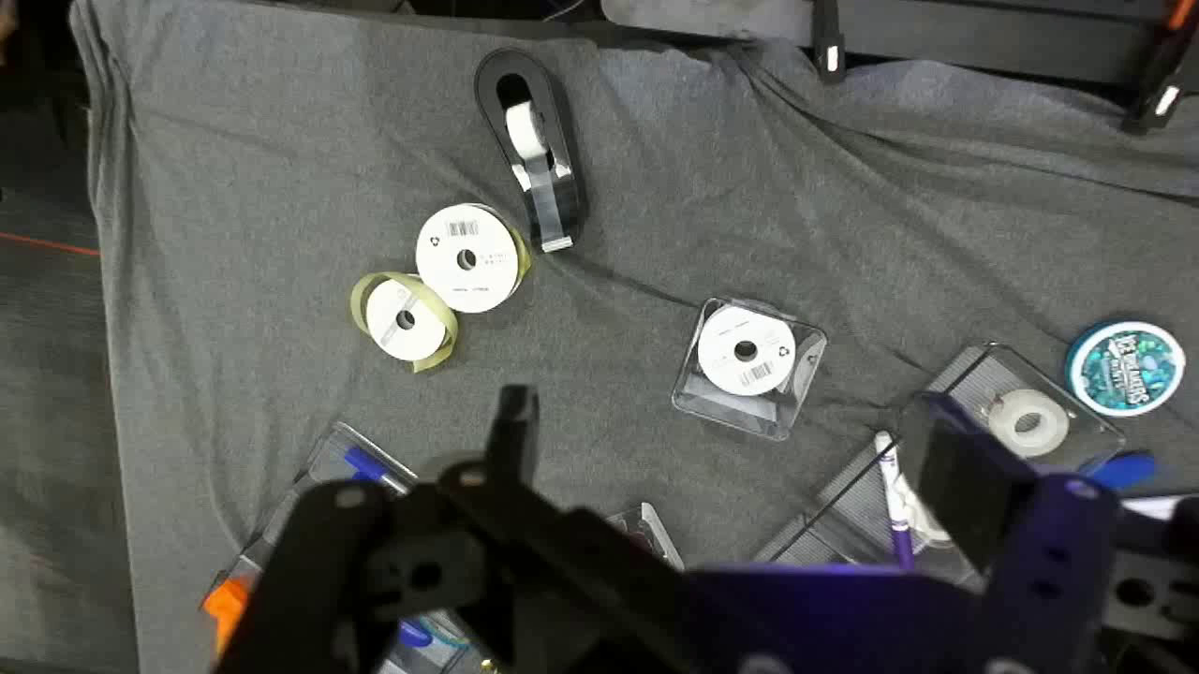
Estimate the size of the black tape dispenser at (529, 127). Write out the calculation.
True size ≈ 15.8 cm
Edges: (499, 50), (575, 241)
Size in pixels = √((575 − 499)² + (241 − 50)²) = 206 px
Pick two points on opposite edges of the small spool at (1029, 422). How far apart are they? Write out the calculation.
True size ≈ 6.8 cm
Edges: (1002, 395), (1056, 449)
Size in pixels = √((1056 − 1002)² + (449 − 395)²) = 76 px
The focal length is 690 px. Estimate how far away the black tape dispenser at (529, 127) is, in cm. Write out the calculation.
Distance from the camera = focal length × true size ÷ size in pixels = 690 × 15.8 ÷ 206 = 52.9 cm
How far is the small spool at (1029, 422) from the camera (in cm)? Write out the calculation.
Distance from the camera = focal length × true size ÷ size in pixels = 690 × 6.8 ÷ 76 = 61.7 cm
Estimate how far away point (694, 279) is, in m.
0.620
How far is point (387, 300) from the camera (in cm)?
67.6
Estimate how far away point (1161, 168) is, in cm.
50.8
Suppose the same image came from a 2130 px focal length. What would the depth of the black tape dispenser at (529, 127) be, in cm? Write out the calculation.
Distance from the camera = focal length × true size ÷ size in pixels = 2130 × 15.8 ÷ 206 = 163.4 cm
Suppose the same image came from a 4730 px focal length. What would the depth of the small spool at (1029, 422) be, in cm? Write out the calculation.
Distance from the camera = focal length × true size ÷ size in pixels = 4730 × 6.8 ÷ 76 = 423.2 cm
